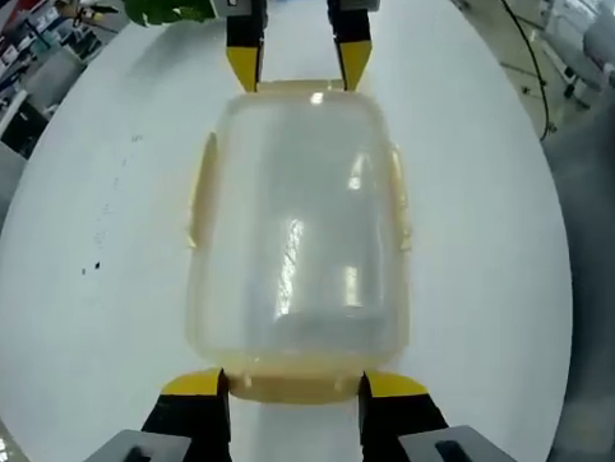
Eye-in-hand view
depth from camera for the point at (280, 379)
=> 10 cm
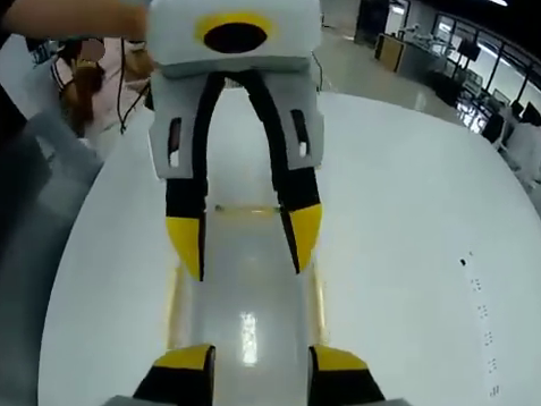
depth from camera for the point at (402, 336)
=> 20 cm
